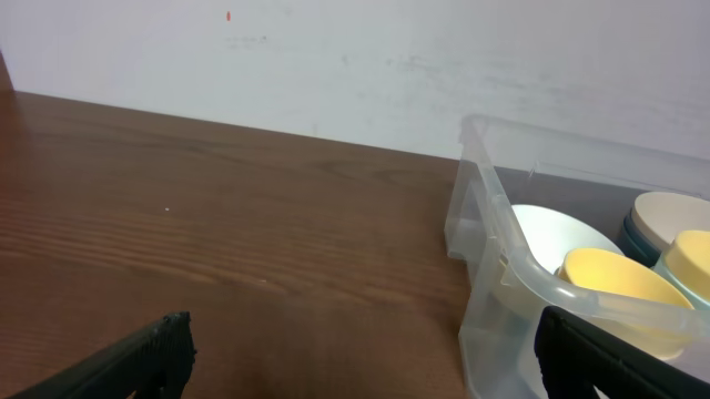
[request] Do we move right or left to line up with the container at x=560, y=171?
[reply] Right for the container at x=560, y=171.
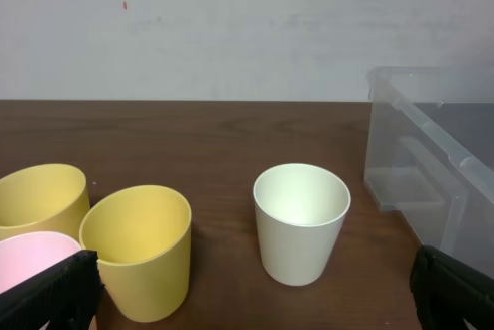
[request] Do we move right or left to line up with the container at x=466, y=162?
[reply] Right for the container at x=466, y=162.
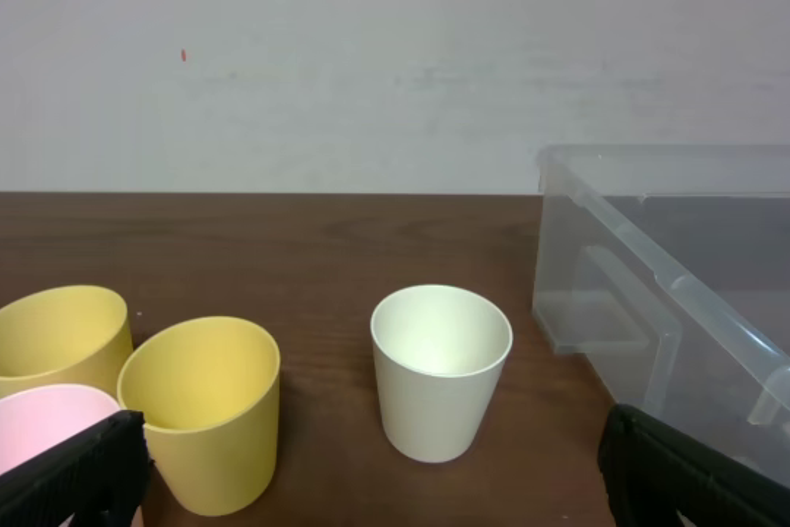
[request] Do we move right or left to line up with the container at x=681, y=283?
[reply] Right for the container at x=681, y=283.
